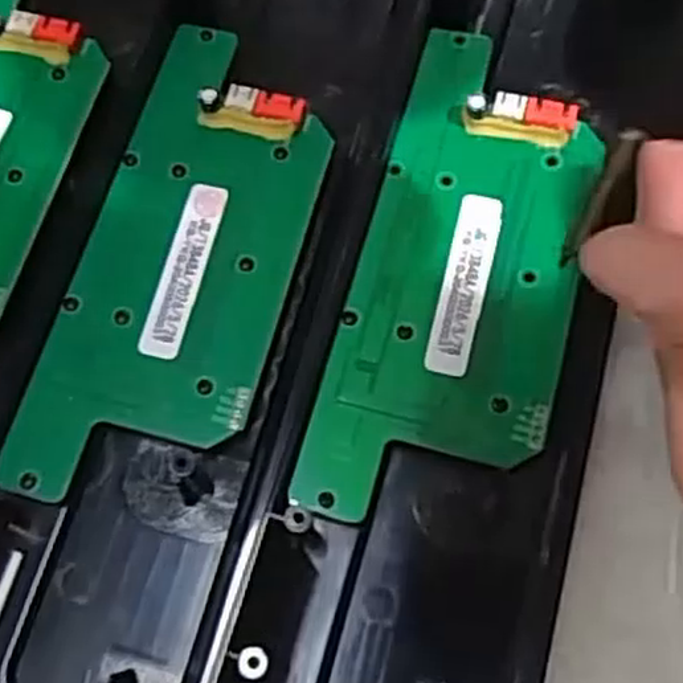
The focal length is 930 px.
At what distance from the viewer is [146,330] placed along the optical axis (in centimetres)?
23.2

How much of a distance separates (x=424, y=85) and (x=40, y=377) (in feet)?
0.426

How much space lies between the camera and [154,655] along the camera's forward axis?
21.5 cm

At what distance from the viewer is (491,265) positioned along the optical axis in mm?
237

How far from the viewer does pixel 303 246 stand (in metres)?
0.242

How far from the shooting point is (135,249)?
0.241 metres

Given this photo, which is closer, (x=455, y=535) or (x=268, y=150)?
(x=455, y=535)

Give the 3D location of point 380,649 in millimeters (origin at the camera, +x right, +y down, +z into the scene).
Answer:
(9, 69, 215)

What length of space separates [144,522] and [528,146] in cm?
13.8

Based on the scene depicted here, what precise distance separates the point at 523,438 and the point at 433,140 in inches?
3.29

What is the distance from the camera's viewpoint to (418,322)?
23.4 cm

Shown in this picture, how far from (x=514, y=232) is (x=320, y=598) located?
0.102 m

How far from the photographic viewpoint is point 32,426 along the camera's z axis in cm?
22.4

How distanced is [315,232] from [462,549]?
0.287 ft

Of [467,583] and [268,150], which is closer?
[467,583]

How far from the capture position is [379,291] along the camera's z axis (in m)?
0.236

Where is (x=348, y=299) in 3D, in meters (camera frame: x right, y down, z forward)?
(0.002, -0.011, 0.236)

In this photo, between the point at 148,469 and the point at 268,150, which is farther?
the point at 268,150

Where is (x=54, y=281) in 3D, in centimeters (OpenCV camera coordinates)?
(-7.4, -1.6, 23.7)

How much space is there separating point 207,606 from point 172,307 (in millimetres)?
72

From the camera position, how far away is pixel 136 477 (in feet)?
0.745
